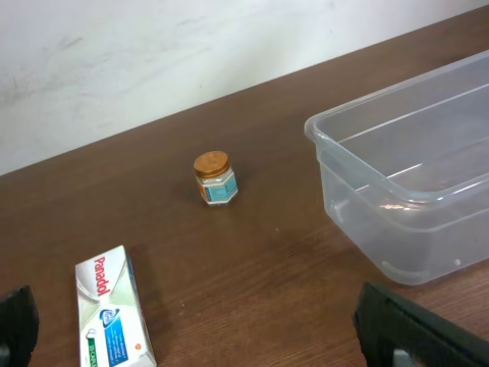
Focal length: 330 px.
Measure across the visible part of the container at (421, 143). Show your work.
Actual size ≈ 15.8 cm
Opposite edges: (408, 80), (476, 261)
Size in pixels = sqrt((476 - 408)^2 + (261 - 80)^2) = 193 px
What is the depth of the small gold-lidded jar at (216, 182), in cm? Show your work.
Actual size ≈ 6.2 cm
Opposite edges: (208, 152), (223, 204)
Size in pixels = sqrt((223 - 208)^2 + (204 - 152)^2) = 54 px
Depth = focal length * actual size / size in pixels = 330 * 6.2 / 54 = 37.9 cm
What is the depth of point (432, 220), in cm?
20.9
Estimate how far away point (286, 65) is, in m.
0.631
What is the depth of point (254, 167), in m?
0.424
